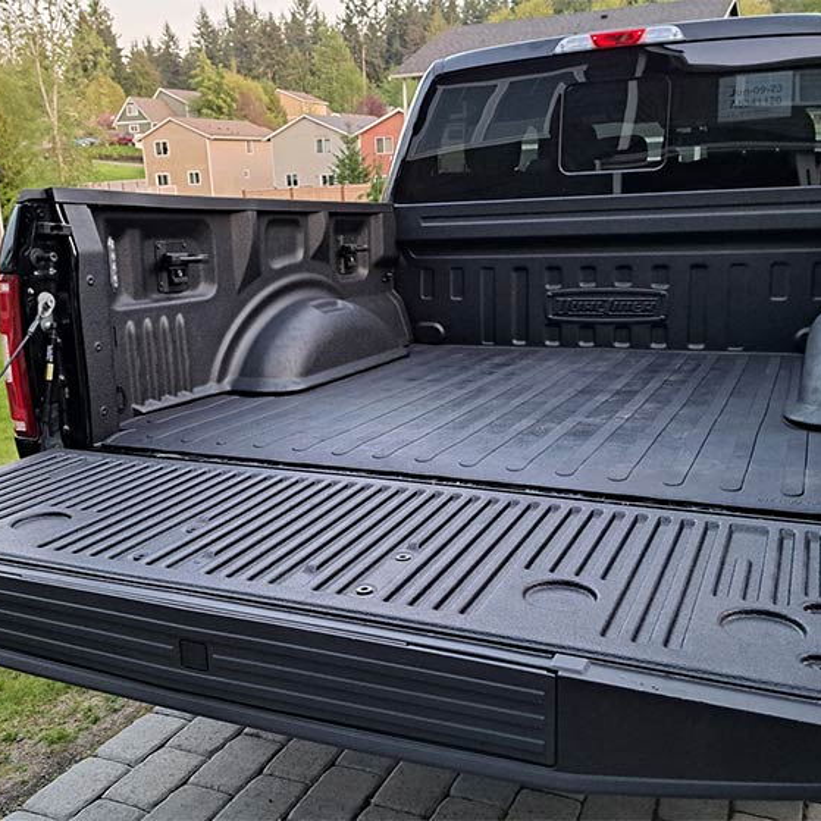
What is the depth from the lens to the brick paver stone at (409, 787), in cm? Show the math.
Edges: (372, 804), (455, 774)
Physical size across the view ≈ 25.8 cm
Size in the image = √((455 - 372)² + (804 - 774)²) = 88 px
Focal length ≈ 940 px
Distance = focal length × physical size / size in the image = 940 × 25.8 / 88 = 275.6 cm
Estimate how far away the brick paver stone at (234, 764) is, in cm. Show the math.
Edges: (190, 782), (279, 744)
Physical size across the view ≈ 30.0 cm
Size in the image = √((279 - 190)² + (782 - 744)²) = 97 px
Distance = focal length × physical size / size in the image = 940 × 30.0 / 97 = 290.7 cm
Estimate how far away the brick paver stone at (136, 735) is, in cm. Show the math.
Edges: (96, 755), (187, 723)
Physical size across the view ≈ 31.7 cm
Size in the image = √((187 - 96)² + (755 - 723)²) = 96 px
Distance = focal length × physical size / size in the image = 940 × 31.7 / 96 = 310.4 cm
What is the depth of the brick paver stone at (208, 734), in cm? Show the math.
Edges: (168, 745), (239, 728)
Physical size across the view ≈ 24.3 cm
Size in the image = √((239 - 168)² + (745 - 728)²) = 73 px
Distance = focal length × physical size / size in the image = 940 × 24.3 / 73 = 312.9 cm
